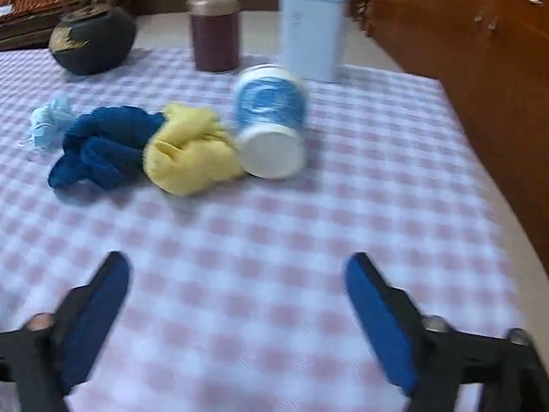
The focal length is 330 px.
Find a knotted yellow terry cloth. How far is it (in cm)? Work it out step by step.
Location: (190, 153)
Edges: (143, 162), (228, 133)
Size in pixels = √((228 − 143)² + (162 − 133)²) = 90 px
Real size ≈ 7.0 cm
Depth = focal length × real size ÷ size in pixels = 330 × 7.0 ÷ 90 = 25.7 cm
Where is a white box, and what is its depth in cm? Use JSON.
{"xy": [313, 10], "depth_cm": 35.4}
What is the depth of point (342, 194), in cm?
25.2
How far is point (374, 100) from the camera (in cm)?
37.0
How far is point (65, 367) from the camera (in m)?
0.06
